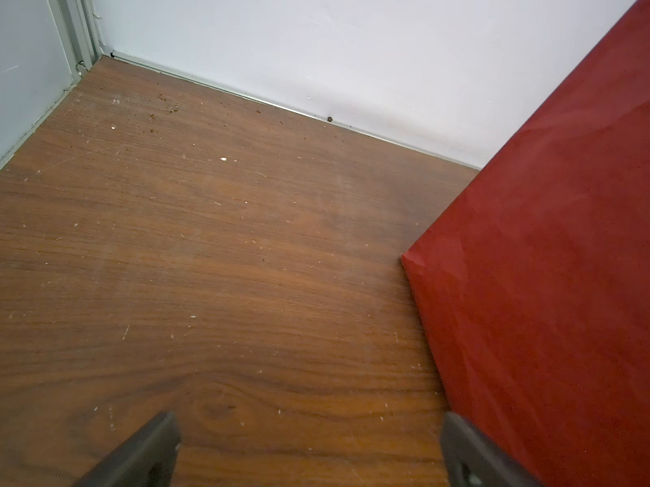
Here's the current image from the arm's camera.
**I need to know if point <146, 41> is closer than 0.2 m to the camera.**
no

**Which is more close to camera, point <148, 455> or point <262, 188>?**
point <148, 455>

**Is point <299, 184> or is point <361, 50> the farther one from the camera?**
point <361, 50>

